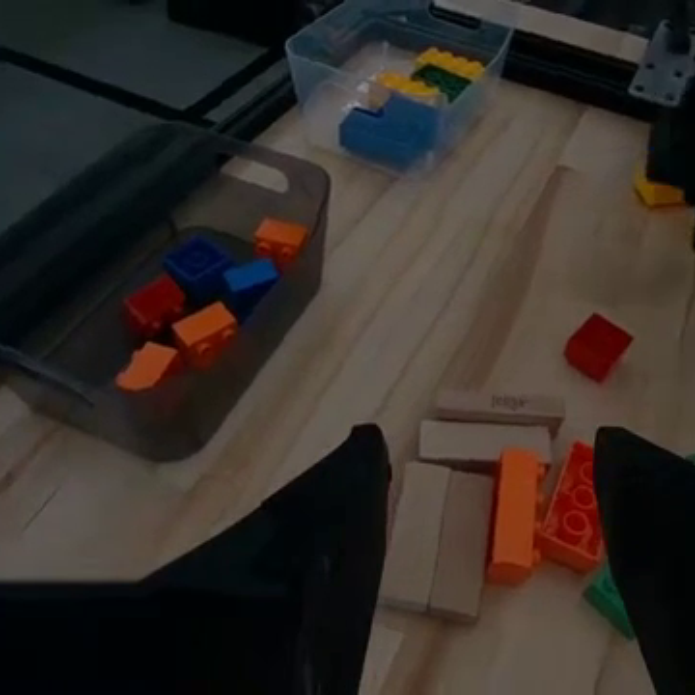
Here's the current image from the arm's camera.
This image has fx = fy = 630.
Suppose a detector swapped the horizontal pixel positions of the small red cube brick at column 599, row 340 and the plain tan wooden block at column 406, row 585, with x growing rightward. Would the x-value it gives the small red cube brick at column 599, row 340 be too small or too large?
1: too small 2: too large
1: too small
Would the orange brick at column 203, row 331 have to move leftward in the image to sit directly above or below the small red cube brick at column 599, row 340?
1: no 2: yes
1: no
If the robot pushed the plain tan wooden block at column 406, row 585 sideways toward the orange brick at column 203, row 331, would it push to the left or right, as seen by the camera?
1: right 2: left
2: left
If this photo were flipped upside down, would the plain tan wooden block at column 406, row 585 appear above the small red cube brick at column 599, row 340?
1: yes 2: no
1: yes
